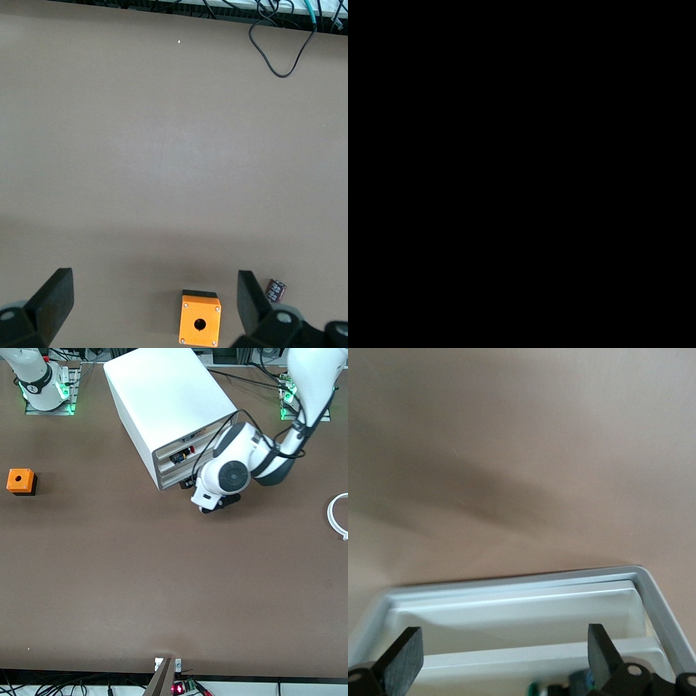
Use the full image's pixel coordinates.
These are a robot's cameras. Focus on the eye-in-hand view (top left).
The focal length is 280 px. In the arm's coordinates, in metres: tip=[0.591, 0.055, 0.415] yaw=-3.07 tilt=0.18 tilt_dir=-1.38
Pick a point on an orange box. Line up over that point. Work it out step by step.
Orange box: pixel (201, 319)
Where the gripper would land: (174, 216)
Error right in the image ~ 0.048 m
Error up in the image ~ -0.190 m
Image right, in the arm's axes = (cos(yaw), sin(yaw)) = (cos(-3.07), sin(-3.07)) = (-0.997, -0.072)
Image up, in the arm's axes = (-sin(yaw), cos(yaw)) = (0.072, -0.997)
Move = error right * image right + error up * image up = 0.048 * (-0.997, -0.072) + (-0.190) * (0.072, -0.997) = (-0.062, 0.186) m
Goal = tip + move = (0.591, 0.055) + (-0.062, 0.186) = (0.529, 0.241) m
Length of the move = sqrt((-0.062)**2 + 0.186**2) = 0.196 m
Lined up before the move (within 0.02 m)? 0.196 >= 0.02, so no
